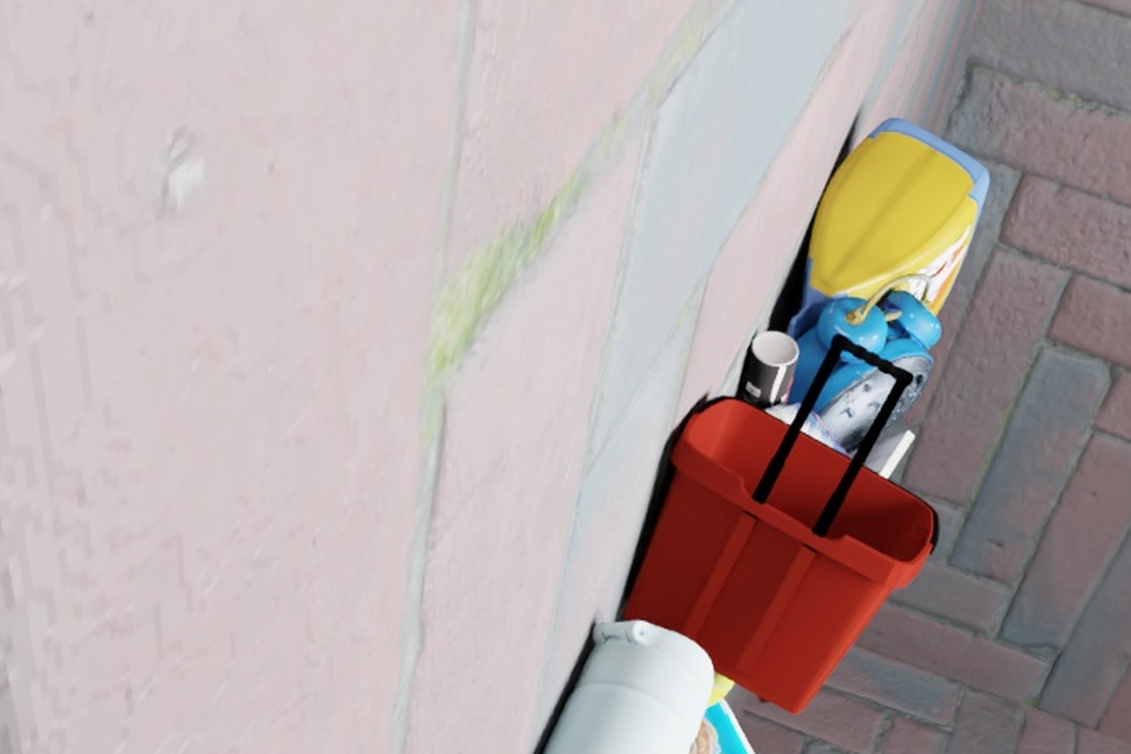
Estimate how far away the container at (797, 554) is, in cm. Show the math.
Endpoints: (878, 419), (720, 676)
Physical size ≈ 16.1 cm
Size in the image = √((878 - 720)² + (676 - 419)²) = 302 px
Focal length ≈ 1550 px
Distance from the camera = focal length · physical size / size in the image = 1550 · 16.1 / 302 = 82.6 cm
